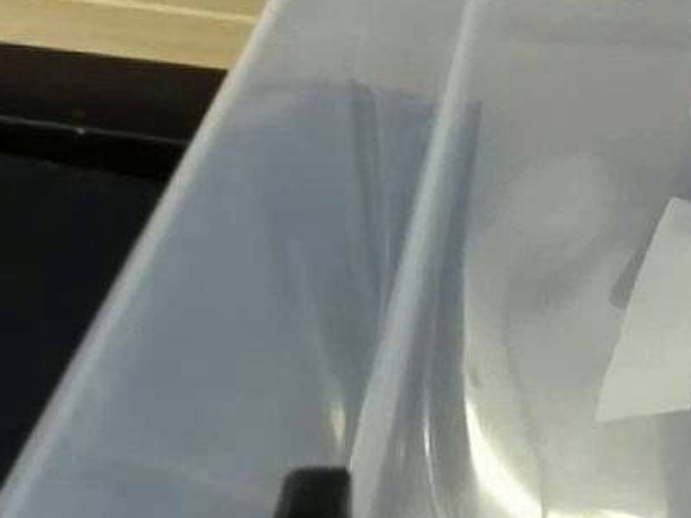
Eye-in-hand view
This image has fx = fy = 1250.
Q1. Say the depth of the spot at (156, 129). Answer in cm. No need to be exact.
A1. Approx. 43 cm

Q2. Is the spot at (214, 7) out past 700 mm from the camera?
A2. No

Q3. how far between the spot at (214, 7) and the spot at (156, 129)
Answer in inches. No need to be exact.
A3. Approx. 2 in

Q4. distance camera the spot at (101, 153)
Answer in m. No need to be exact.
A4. Approx. 0.44 m

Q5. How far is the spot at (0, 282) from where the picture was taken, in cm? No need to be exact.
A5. Approx. 41 cm

